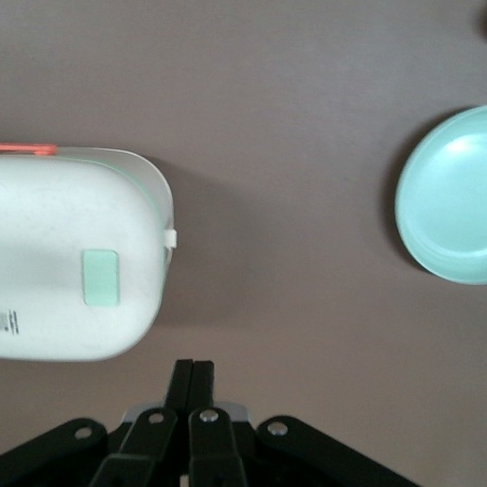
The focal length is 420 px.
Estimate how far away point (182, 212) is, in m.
0.477
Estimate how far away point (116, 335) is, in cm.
31.8
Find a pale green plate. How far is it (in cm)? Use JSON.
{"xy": [482, 194], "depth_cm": 46.5}
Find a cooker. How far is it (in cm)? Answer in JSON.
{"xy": [37, 249], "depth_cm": 29.5}
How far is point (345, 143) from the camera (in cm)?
45.7
